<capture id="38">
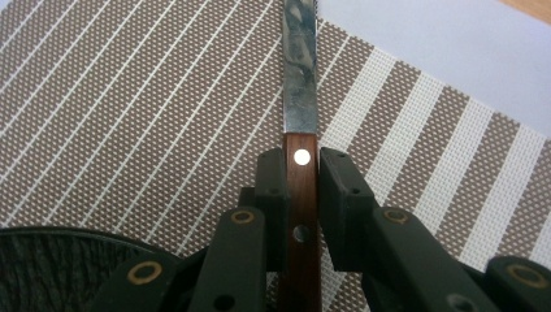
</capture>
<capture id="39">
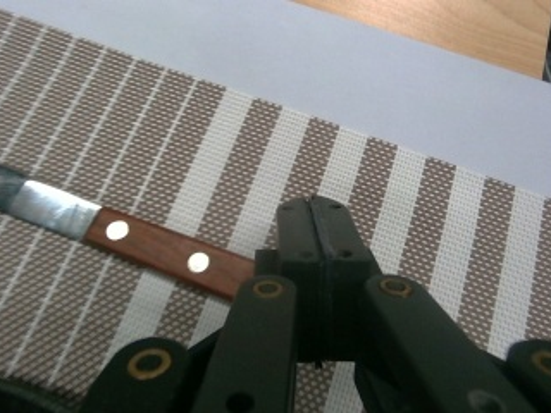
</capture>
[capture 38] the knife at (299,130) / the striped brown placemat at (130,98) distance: 7.4cm
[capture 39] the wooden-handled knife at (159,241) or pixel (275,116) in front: the wooden-handled knife at (159,241)
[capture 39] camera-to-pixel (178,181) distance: 12.9cm
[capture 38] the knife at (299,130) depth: 9.1cm
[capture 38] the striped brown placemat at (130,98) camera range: 11.7cm
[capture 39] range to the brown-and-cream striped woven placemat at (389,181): 13.4cm
